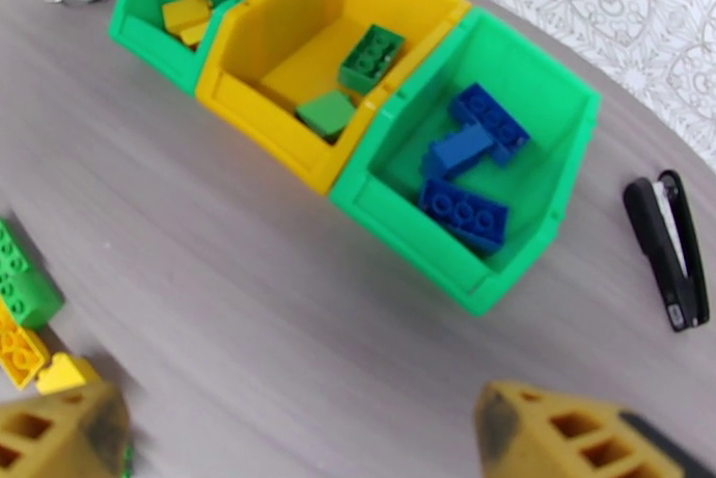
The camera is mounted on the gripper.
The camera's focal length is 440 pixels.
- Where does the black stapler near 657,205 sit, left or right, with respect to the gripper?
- Right
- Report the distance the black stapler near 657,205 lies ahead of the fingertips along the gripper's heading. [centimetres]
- 18.8 cm
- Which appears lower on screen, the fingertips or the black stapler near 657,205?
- The fingertips
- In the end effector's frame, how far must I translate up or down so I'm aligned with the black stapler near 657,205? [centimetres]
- Down 5.0 cm
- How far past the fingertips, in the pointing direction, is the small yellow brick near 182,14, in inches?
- 10.9 in
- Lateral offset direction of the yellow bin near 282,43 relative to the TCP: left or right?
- Left
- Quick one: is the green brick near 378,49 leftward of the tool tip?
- No
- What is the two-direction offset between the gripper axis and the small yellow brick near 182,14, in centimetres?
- Left 9.9 cm and up 7.0 cm
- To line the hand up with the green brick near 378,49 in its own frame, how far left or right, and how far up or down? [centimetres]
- Right 5.4 cm and up 3.8 cm
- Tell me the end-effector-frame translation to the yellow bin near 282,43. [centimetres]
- Left 2.1 cm, up 4.2 cm and forward 28.4 cm
